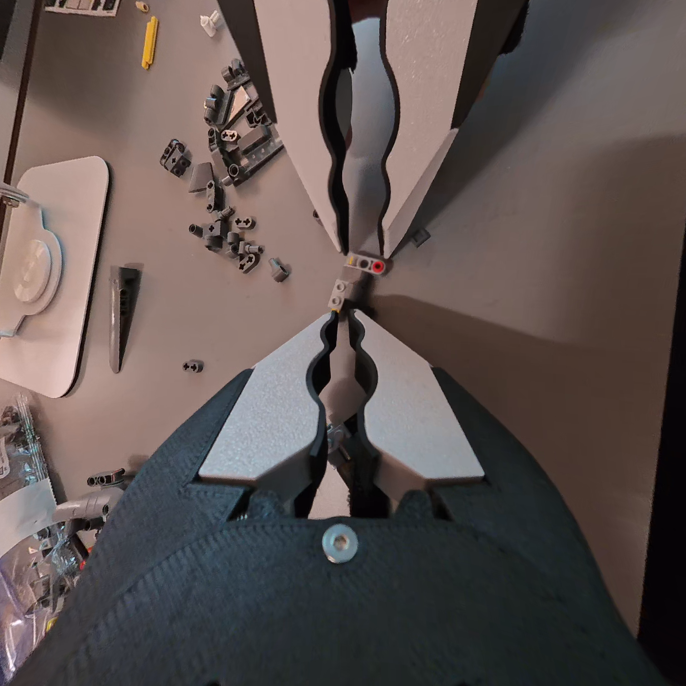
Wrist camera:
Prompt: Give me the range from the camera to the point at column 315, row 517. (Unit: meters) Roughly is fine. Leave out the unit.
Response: 0.16

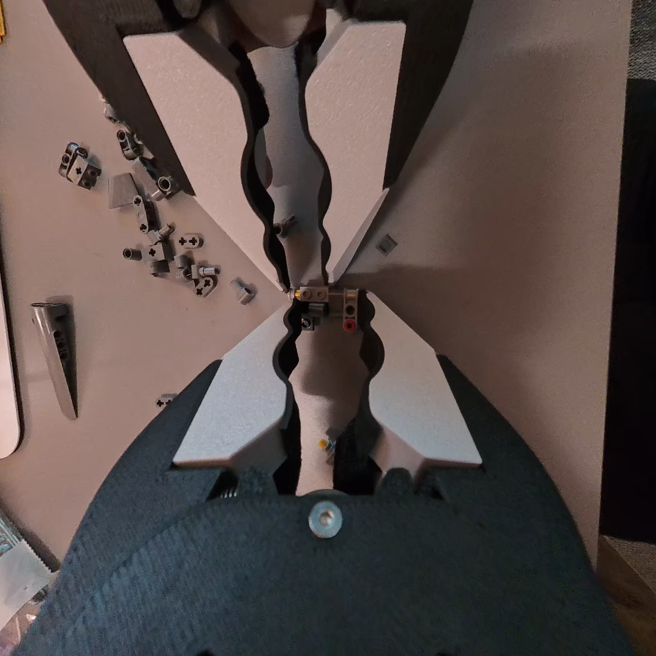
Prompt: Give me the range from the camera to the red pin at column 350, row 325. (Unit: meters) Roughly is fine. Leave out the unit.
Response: 0.15

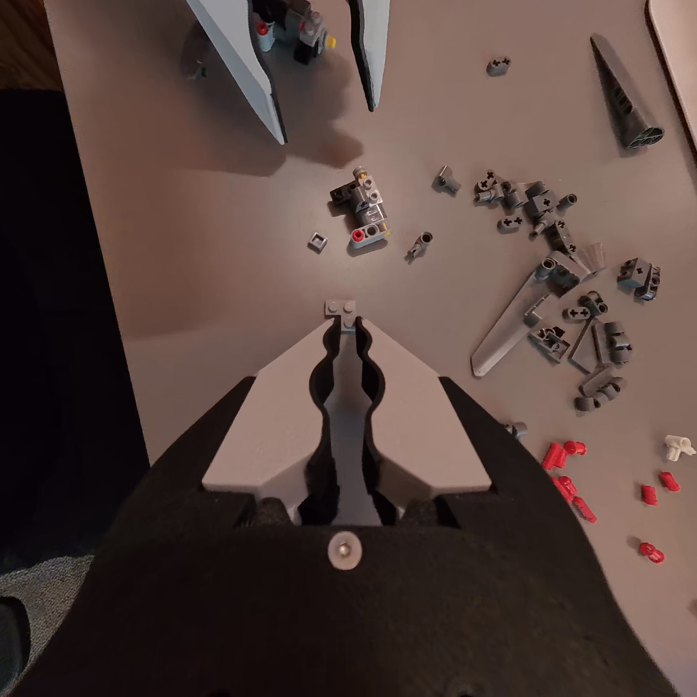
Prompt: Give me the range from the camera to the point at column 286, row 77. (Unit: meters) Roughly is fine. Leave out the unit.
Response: 0.17

